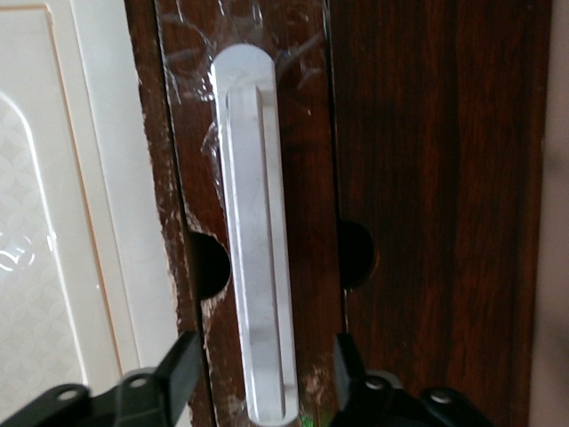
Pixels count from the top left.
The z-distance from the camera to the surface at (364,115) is 0.176 m.
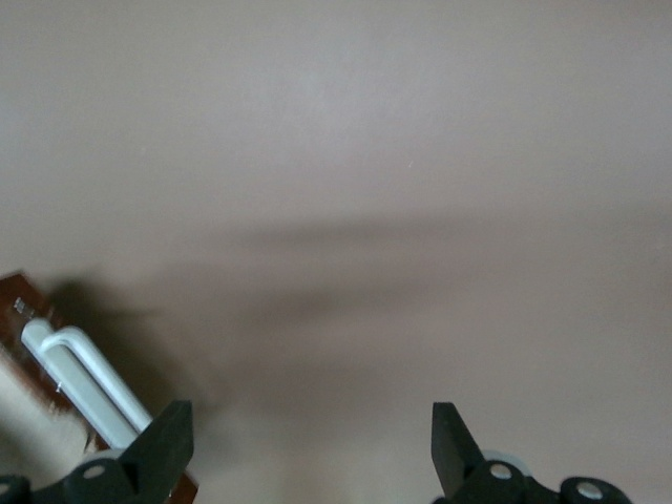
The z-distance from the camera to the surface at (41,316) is 0.429 m.
